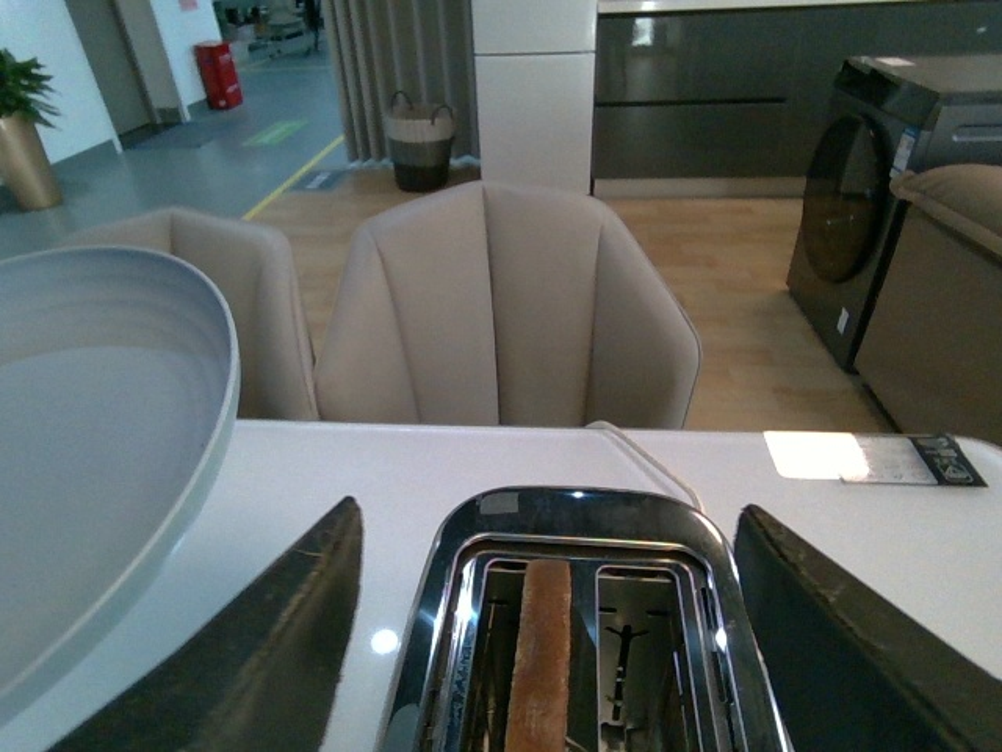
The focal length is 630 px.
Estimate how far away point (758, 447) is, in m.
0.651
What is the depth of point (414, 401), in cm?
85.7
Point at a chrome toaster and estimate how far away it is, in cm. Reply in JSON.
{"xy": [581, 524], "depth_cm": 30.9}
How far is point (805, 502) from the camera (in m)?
0.587
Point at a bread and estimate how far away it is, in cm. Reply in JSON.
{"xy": [545, 657], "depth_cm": 20.6}
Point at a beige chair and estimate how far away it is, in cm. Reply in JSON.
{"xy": [501, 298], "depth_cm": 85.7}
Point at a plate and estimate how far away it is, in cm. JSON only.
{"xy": [94, 453], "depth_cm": 20.9}
